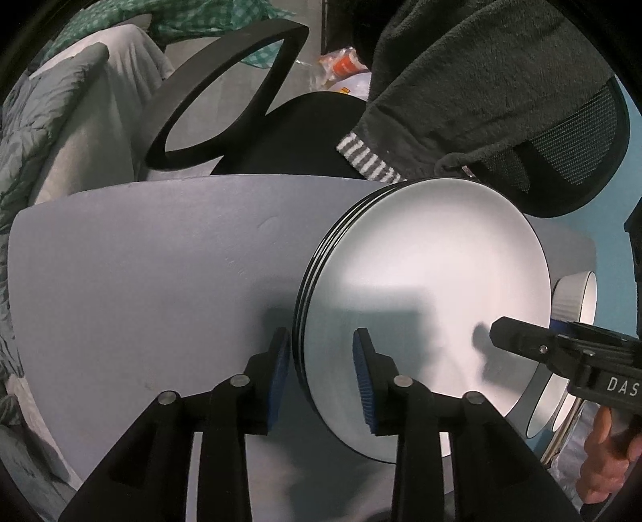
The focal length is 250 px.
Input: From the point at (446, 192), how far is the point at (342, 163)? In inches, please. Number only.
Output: 11.1
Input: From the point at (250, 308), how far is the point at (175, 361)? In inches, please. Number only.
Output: 2.5
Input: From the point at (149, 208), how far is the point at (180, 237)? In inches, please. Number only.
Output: 1.2
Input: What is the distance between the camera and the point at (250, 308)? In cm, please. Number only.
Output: 14.1
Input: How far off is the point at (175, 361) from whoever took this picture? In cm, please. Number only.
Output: 13.1
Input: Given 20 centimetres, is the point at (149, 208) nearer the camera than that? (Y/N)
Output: Y
